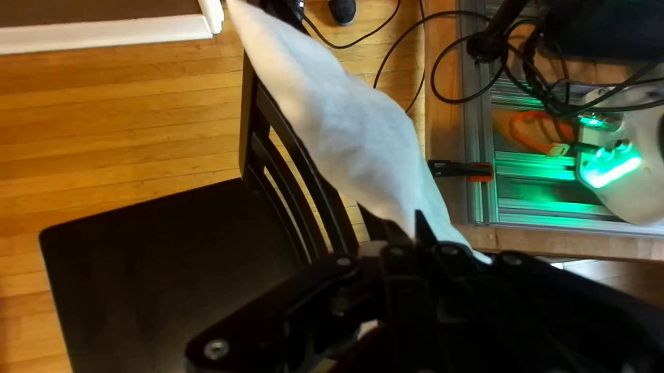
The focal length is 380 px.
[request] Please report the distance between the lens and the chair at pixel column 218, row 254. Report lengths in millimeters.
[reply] 817 mm.
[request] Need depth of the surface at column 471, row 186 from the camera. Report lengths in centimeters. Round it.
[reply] 56 cm.
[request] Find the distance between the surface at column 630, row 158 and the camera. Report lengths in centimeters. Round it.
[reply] 51 cm.
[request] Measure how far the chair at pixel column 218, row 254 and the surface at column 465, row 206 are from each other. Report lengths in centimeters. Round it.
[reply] 53 cm.
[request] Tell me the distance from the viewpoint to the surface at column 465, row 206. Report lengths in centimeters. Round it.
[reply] 56 cm.
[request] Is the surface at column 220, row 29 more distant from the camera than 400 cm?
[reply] No.
